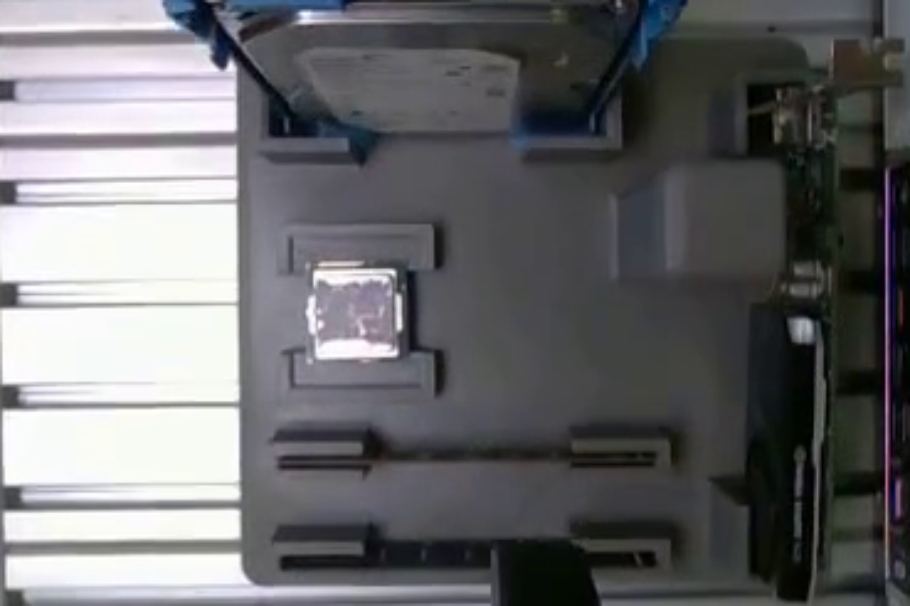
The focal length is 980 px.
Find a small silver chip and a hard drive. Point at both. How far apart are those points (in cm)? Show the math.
Small silver chip: pixel (353, 309), depth ≈ 35.4 cm
Hard drive: pixel (435, 70), depth ≈ 26.8 cm
Offset in the image plane ≈ 7.6 cm
Depth offset = 35.4 − 26.8 = 8.6 cm
Straight-line distance = √(offset in the image plane² + depth offset²) = √(7.6² + 8.6²) = 11.5 cm
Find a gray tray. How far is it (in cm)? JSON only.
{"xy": [496, 240], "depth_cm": 36.6}
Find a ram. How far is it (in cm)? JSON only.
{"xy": [472, 452], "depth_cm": 36.4}
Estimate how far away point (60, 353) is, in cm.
37.3
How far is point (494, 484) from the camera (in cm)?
36.6
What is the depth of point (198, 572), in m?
0.375
